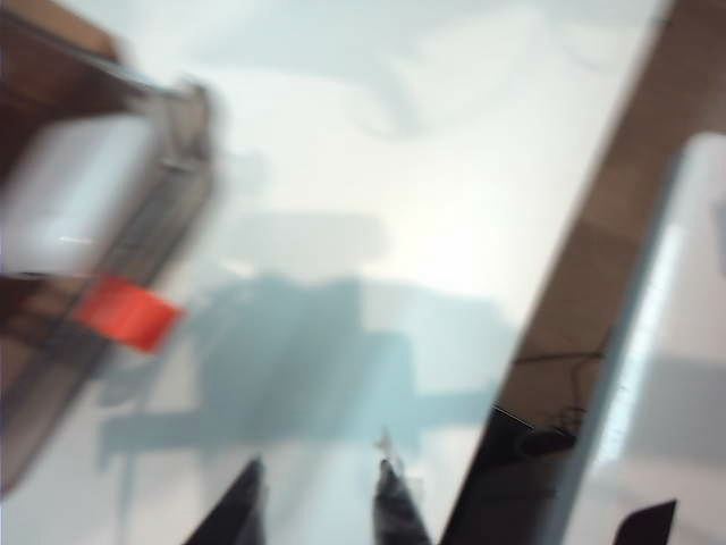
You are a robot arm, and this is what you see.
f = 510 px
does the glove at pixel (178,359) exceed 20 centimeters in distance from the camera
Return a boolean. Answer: I don't see a glove.
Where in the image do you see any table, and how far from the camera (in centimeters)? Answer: (397,170), 31.6 centimeters
